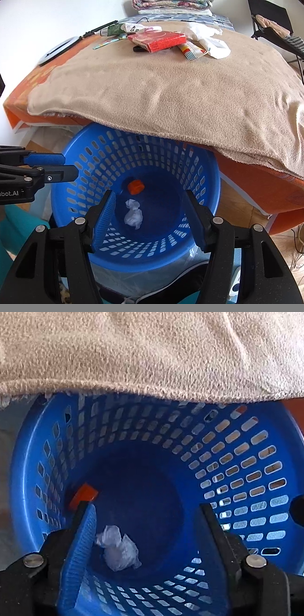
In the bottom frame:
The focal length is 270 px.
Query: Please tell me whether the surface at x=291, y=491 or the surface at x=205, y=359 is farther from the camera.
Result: The surface at x=291, y=491, I'd say.
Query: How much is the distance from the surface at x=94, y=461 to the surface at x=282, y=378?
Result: Straight line: 27.7 centimeters.
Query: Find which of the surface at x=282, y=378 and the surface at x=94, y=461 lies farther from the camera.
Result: The surface at x=94, y=461.
